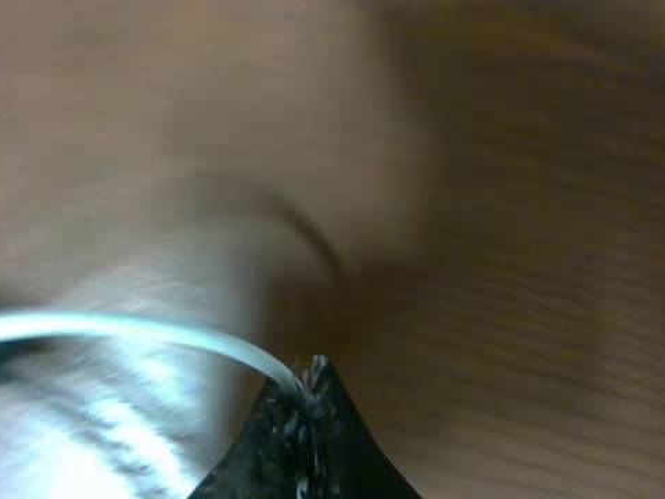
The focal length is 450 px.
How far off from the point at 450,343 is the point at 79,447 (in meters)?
0.09

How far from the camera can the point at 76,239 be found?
0.10m

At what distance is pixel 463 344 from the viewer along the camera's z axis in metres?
0.11

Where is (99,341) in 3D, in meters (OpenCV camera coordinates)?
(-0.057, 0.022, 0.104)

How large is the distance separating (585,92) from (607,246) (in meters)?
0.04

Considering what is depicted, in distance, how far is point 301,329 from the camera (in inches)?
4.30

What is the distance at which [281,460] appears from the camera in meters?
0.06

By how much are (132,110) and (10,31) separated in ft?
0.12

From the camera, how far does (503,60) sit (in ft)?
0.38

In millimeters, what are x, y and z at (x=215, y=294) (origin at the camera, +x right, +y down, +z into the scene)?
(-29, 11, 108)

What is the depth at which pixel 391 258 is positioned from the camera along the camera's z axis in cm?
11.2

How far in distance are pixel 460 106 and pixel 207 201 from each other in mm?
67

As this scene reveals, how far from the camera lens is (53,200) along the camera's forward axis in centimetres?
10.5

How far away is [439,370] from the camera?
0.368ft
